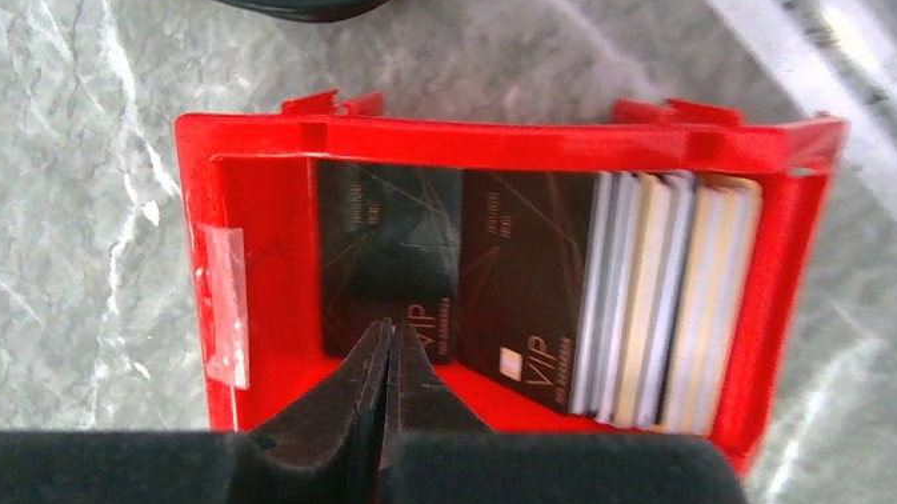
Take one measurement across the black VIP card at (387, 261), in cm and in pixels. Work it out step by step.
Actual span ≈ 5.3 cm
Edges: (322, 258), (457, 266)
Span in the image = sqrt((457 - 322)^2 + (266 - 258)^2) = 135 px
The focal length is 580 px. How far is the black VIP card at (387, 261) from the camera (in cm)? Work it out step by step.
Distance = focal length * actual span / span in the image = 580 * 5.3 / 135 = 22.8 cm
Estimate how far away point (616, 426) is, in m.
0.198
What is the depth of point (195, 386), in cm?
25.8
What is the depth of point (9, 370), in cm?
26.7
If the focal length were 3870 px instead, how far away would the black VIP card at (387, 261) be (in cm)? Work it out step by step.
Distance = focal length * actual span / span in the image = 3870 * 5.3 / 135 = 151.9 cm
